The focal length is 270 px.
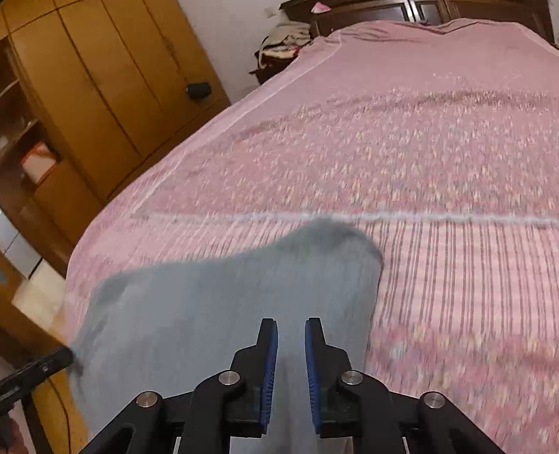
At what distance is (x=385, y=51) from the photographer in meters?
0.85

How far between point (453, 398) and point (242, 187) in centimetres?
33.0

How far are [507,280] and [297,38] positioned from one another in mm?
2016

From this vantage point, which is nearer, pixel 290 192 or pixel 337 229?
pixel 337 229

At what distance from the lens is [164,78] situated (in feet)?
5.83

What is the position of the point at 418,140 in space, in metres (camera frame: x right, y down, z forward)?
(0.163, -0.108, 0.280)

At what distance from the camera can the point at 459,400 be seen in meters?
0.10

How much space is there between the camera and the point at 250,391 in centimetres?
7.3

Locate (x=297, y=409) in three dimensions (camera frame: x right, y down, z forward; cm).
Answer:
(0.9, 10.3, 12.7)

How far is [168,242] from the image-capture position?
33.9 centimetres

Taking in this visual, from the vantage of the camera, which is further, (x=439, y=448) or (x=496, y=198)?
(x=496, y=198)

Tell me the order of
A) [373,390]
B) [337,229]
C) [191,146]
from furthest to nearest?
1. [191,146]
2. [337,229]
3. [373,390]

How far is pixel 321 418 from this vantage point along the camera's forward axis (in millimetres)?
61

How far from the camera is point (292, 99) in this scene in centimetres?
62.9

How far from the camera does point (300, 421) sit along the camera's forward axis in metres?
0.12

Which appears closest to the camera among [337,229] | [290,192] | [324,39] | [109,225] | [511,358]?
[511,358]

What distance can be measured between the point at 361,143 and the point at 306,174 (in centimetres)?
8.5

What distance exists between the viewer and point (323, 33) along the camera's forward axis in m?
1.55

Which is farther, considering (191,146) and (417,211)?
(191,146)

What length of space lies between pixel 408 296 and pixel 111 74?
2.10 meters

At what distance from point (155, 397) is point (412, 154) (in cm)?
30.6

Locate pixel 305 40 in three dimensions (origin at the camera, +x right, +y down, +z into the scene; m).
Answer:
(0.165, -1.337, 1.574)

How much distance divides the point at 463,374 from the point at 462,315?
0.126ft
